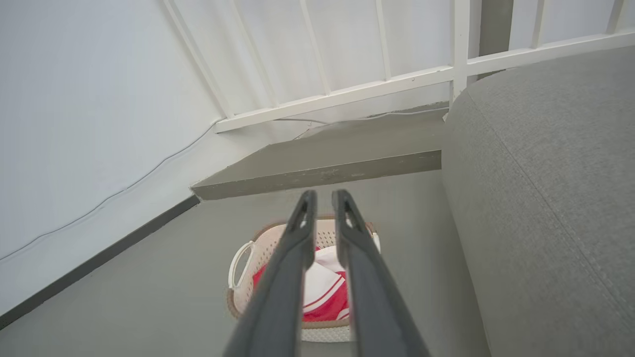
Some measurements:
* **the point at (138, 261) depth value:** 826 mm
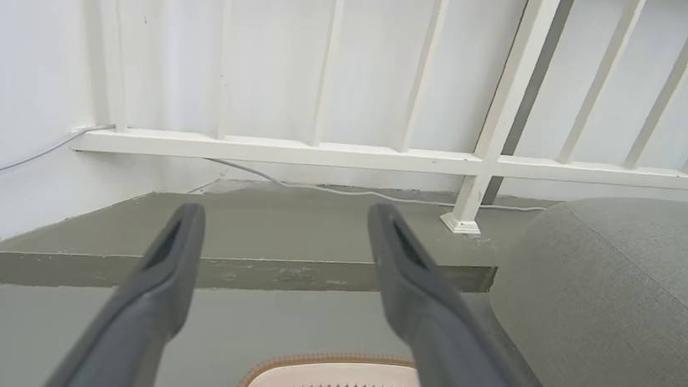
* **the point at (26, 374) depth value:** 531 mm
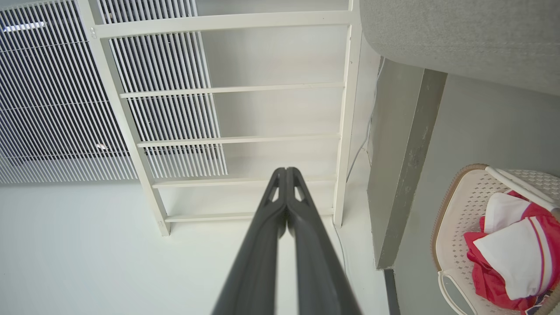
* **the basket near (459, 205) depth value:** 462 mm
